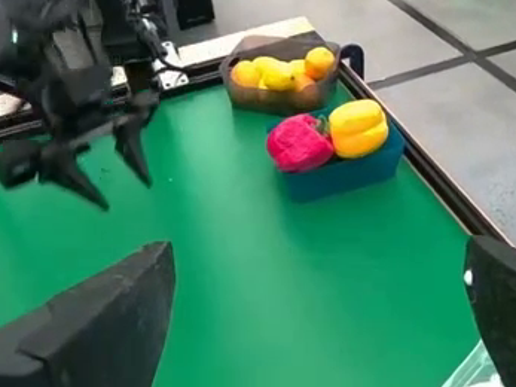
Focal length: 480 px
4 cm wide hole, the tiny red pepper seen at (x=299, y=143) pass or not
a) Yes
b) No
b
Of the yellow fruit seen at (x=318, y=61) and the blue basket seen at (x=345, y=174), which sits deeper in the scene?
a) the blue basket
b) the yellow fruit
b
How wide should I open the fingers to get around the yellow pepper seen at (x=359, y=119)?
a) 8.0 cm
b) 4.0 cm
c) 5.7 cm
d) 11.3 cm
a
